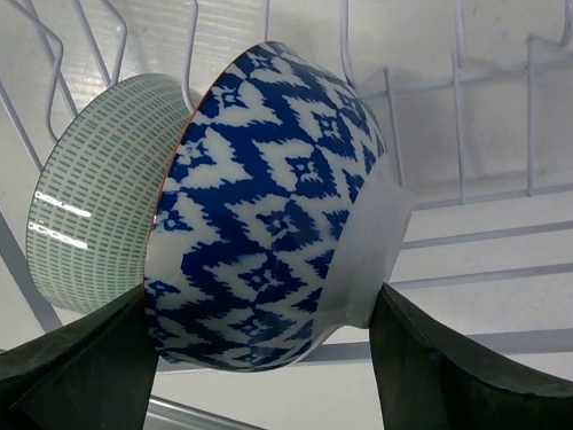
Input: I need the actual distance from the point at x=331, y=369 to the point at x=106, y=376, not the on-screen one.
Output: 24.8 cm
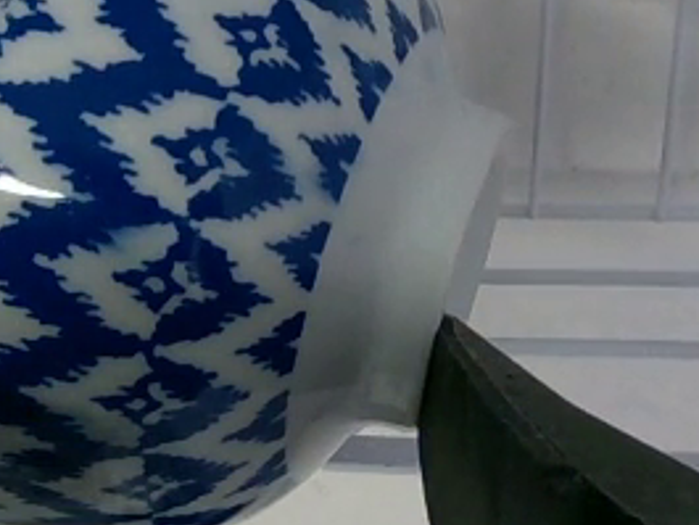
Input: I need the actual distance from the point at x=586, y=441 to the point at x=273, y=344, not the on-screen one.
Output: 3.9 cm
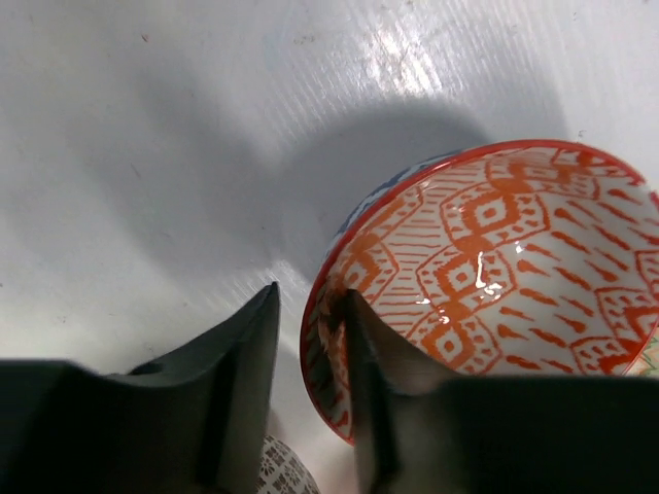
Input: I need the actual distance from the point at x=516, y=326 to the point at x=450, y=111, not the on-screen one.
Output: 8.9 cm
